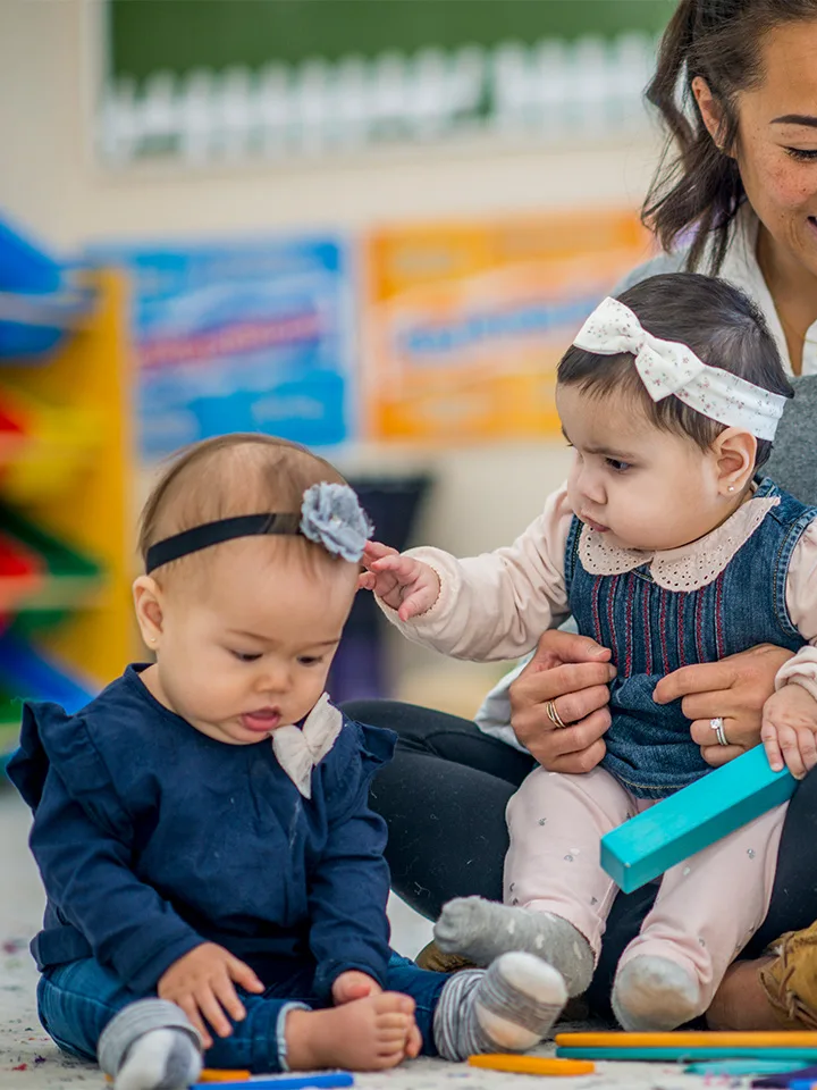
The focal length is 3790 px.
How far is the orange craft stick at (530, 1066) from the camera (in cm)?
189.1
